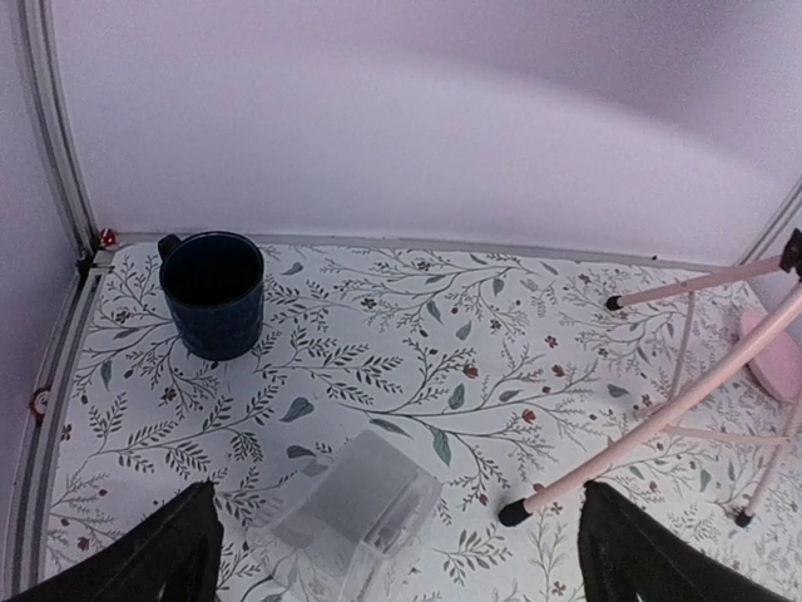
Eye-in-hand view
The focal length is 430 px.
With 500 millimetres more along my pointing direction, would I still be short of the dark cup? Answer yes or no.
No
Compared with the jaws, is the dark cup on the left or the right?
left
